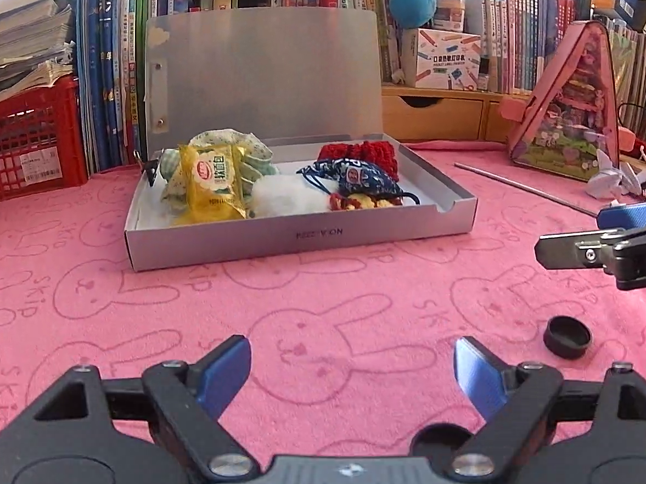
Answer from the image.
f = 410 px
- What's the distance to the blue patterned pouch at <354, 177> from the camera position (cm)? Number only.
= 36
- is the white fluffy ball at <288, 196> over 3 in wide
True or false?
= false
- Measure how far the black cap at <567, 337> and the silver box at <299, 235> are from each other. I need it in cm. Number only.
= 21
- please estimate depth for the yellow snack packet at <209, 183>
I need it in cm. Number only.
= 31
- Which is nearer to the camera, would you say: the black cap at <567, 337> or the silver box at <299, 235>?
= black cap
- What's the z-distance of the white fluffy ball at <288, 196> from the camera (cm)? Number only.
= 33
